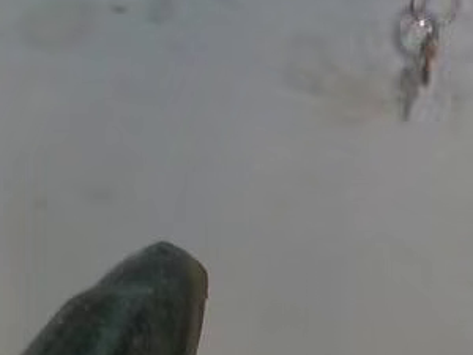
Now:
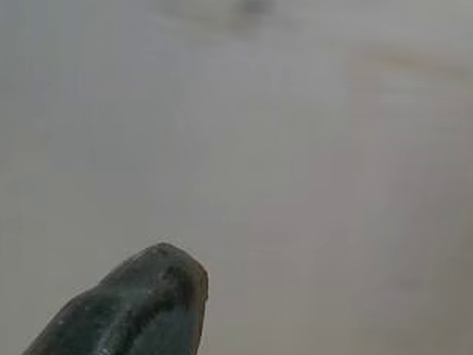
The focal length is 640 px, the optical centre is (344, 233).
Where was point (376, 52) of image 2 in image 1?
out of view
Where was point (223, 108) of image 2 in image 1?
[373, 205]
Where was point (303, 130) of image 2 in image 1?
out of view
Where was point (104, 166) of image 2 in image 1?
[221, 277]
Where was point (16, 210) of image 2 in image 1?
hidden
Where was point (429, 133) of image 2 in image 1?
out of view
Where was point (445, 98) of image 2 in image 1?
out of view
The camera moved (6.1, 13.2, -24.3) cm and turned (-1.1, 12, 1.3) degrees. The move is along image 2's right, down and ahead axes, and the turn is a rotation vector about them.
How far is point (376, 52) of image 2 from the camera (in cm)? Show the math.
In image 1: out of view, so can't triangulate
Depth by eye ≈ 87.9 cm
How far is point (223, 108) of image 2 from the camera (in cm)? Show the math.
In image 1: (373, 205)
Lens distortion: small
With the camera's turn undone = (373, 205) rotated by (1.1, -12, -1.3) degrees = (237, 193)
Parallax in y = 193 − 108 = 85 px
Pixels from centre = 193 − 233 = -40 px
Depth = (focal length × move down − pixels from centre × move ahead) / parallax = (640 × 13.2 − (-40) × (-24.3)) / 85 = (8448 − 972) / 85 = 7476 / 85 = 88.0 cm
